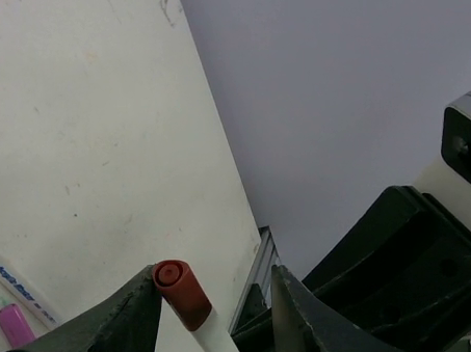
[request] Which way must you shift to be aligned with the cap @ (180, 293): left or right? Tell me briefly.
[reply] Left.
